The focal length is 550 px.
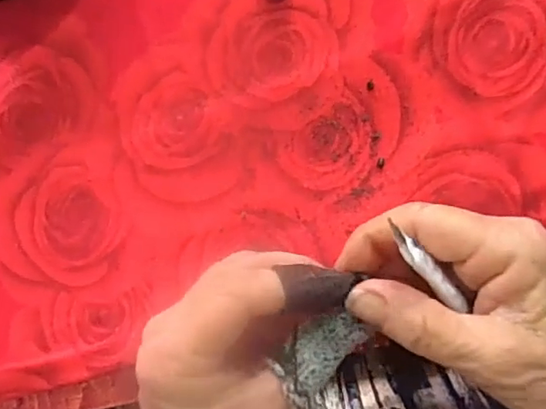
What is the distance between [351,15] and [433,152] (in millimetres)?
86

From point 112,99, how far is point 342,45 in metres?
0.132

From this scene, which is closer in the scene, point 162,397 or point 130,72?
point 162,397

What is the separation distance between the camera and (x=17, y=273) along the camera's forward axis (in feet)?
1.009

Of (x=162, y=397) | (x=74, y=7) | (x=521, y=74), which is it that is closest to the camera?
(x=162, y=397)

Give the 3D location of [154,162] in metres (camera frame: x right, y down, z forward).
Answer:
(-0.065, -0.023, 0.302)

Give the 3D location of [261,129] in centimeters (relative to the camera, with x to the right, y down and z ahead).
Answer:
(-0.7, -4.2, 29.8)

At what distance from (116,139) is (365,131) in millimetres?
138

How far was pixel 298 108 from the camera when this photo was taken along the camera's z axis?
295 millimetres

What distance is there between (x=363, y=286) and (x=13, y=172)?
208 mm

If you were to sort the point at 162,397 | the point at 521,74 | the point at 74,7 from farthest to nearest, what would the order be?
the point at 74,7, the point at 521,74, the point at 162,397

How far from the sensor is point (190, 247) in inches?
11.73

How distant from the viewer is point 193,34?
0.993ft

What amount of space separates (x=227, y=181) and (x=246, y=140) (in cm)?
2.4

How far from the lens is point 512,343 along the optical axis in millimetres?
202

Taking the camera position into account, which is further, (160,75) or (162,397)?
(160,75)

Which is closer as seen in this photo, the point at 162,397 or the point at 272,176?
the point at 162,397

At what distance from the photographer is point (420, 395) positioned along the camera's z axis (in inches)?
11.39

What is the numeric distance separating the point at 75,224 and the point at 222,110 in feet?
0.337

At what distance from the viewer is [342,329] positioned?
0.229m

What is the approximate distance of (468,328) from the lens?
0.675 feet

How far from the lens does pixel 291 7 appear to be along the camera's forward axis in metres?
0.297

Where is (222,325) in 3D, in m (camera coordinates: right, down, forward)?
(-0.019, 0.045, 0.214)
